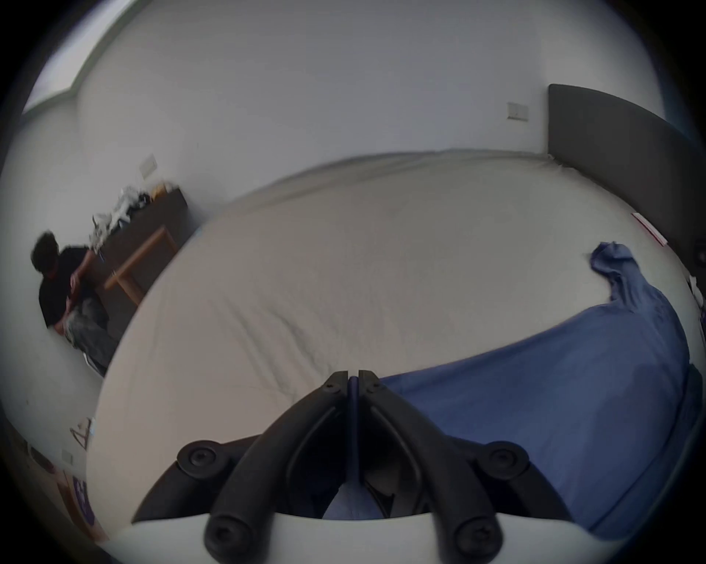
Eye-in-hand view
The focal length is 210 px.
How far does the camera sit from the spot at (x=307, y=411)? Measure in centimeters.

7.1 cm from the camera.

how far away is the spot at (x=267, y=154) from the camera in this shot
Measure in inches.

Maybe 33.8 in.

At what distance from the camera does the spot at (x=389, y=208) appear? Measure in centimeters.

Maybe 47.5 cm.

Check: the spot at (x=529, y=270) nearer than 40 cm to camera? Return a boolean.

True

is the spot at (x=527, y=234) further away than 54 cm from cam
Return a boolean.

False

